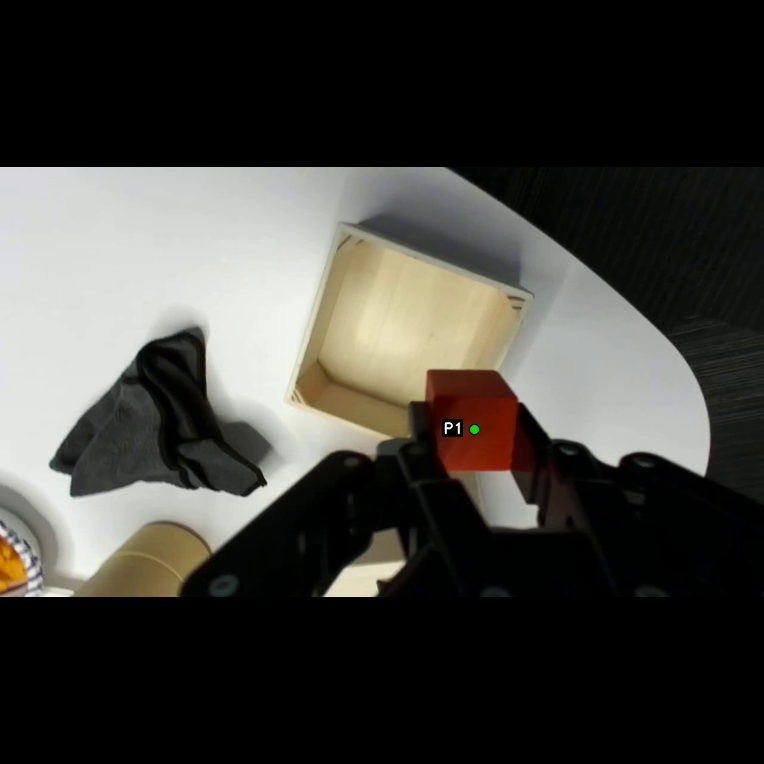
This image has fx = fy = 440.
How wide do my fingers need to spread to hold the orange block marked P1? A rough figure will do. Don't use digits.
thirty-two millimetres
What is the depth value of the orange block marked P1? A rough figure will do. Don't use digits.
one hundred fifty-six millimetres
